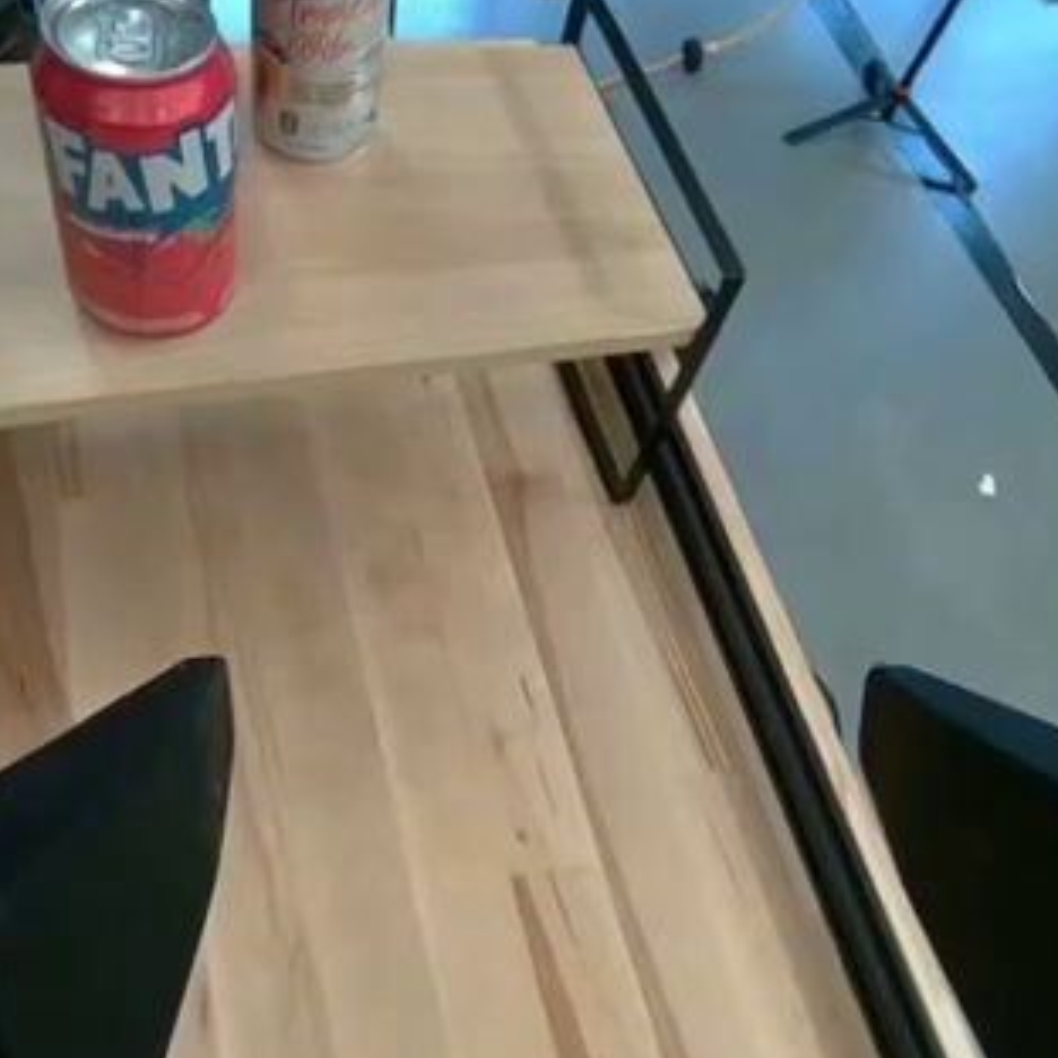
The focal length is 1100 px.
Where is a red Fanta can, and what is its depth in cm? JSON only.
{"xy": [144, 157], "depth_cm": 35.3}
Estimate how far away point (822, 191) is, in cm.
216.6
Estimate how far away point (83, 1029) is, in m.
0.072
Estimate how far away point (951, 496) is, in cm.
179.9
